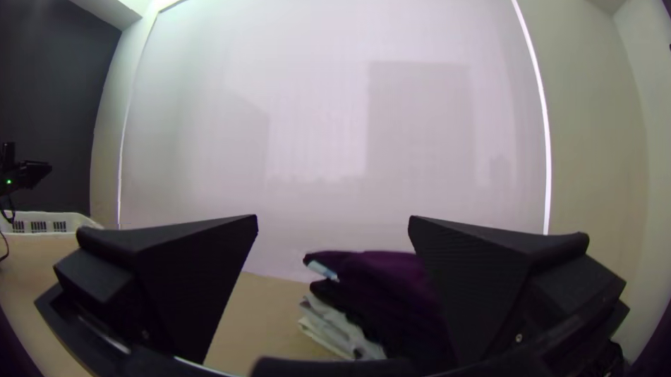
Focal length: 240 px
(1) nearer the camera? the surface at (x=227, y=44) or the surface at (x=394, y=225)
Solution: The surface at (x=394, y=225)
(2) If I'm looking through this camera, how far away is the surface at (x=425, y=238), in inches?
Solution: 3.6 in
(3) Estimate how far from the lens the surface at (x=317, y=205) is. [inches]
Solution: 27.9 in
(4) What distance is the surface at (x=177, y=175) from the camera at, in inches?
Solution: 32.2 in
